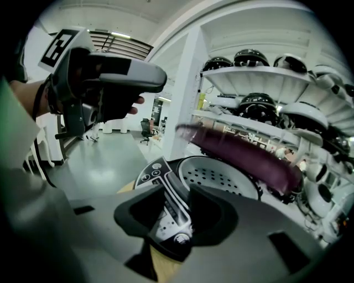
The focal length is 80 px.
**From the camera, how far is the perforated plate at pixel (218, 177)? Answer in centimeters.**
21.8 cm.

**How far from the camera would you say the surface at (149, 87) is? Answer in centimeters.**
That's 9.4 cm.

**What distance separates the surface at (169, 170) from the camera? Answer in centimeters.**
That's 13.7 cm.

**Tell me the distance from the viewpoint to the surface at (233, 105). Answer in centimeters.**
About 57.4 cm.

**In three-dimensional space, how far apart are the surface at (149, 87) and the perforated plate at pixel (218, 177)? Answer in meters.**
Estimated: 0.264 m.

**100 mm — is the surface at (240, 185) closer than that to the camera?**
No

